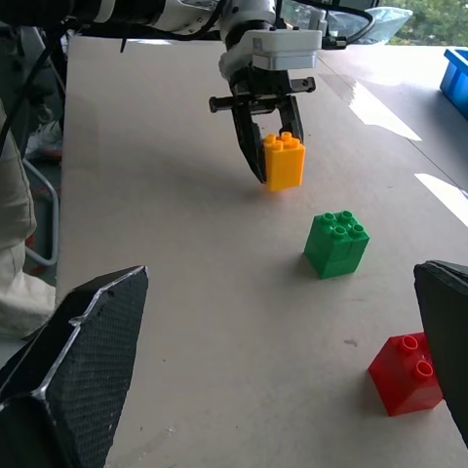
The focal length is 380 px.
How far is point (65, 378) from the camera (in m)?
0.060
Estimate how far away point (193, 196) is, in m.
0.332
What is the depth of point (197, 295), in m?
0.260
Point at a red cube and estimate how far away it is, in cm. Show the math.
Position in the image: (407, 372)
Opposite edges: (391, 336), (413, 412)
Span in pixels = sqrt((413 - 391)^2 + (412 - 336)^2) = 79 px
Physical span ≈ 4.5 cm
Depth = focal length * physical span / span in pixels = 380 * 4.5 / 79 = 21.6 cm
